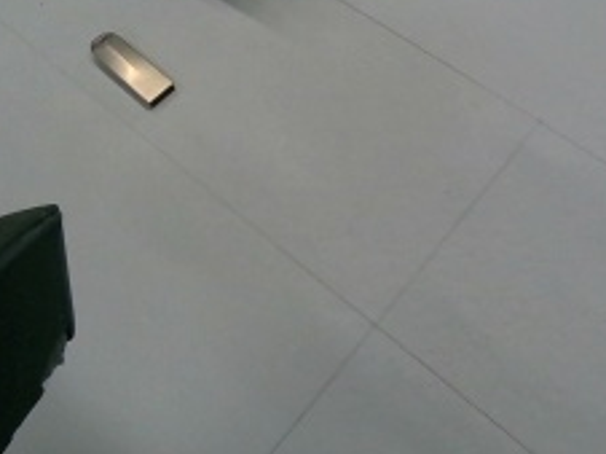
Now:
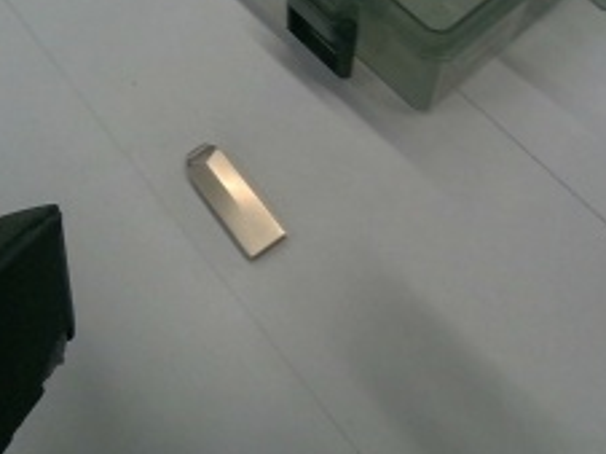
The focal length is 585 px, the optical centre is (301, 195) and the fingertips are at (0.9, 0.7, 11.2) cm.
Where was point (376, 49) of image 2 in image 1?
out of view
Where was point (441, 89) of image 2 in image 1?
out of view
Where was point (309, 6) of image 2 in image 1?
out of view
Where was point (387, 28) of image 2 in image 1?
out of view
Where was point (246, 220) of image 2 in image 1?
[142, 78]
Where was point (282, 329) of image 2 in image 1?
[180, 148]
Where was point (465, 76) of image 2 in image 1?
out of view
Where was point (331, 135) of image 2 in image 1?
[202, 16]
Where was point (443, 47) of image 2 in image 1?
out of view
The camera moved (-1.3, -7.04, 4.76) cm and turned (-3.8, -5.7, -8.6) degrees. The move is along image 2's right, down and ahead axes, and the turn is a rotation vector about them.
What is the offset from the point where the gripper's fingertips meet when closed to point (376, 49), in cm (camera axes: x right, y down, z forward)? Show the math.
In image 1: out of view, so can't triangulate
Depth ≈ 16.7 cm
Right of the camera = (x - centre x) × depth / focal length = (376 - 301) × 16.7 / 585 = 2.1 cm
Down from the camera = (y - centre y) × depth / focal length = (49 - 195) × 16.7 / 585 = -4.2 cm
From the fingertips = (right, down, depth) - fingertips = (2.1, -4.2, 16.7) - (0.9, 0.7, 11.2) = (1.2, -4.9, 5.5) cm
Between the fingers? no
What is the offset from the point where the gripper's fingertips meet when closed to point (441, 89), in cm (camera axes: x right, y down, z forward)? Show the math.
In image 1: out of view, so can't triangulate
Depth ≈ 16.8 cm
Right of the camera = (x - centre x) × depth / focal length = (441 - 301) × 16.8 / 585 = 4.0 cm
Down from the camera = (y - centre y) × depth / focal length = (89 - 195) × 16.8 / 585 = -3.0 cm
From the fingertips = (right, down, depth) - fingertips = (4.0, -3.0, 16.8) - (0.9, 0.7, 11.2) = (3.1, -3.7, 5.6) cm
Between the fingers? no
